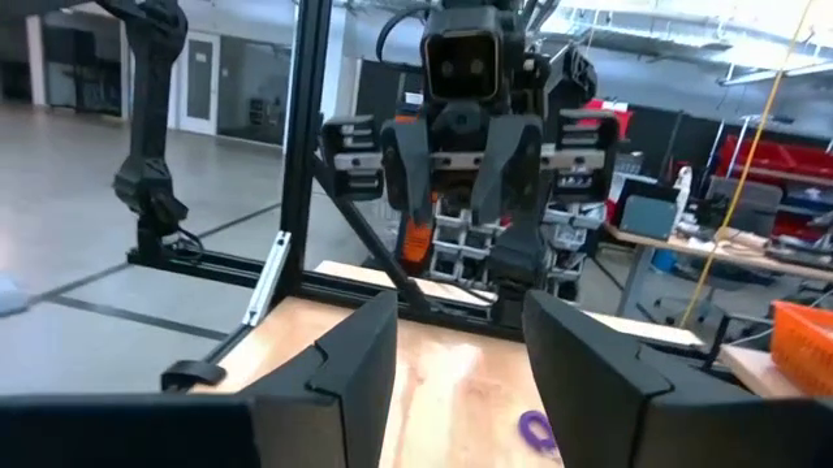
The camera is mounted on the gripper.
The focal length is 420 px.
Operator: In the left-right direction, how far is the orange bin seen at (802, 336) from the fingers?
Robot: Right 31.0 centimetres
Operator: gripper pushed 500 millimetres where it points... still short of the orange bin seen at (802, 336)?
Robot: No
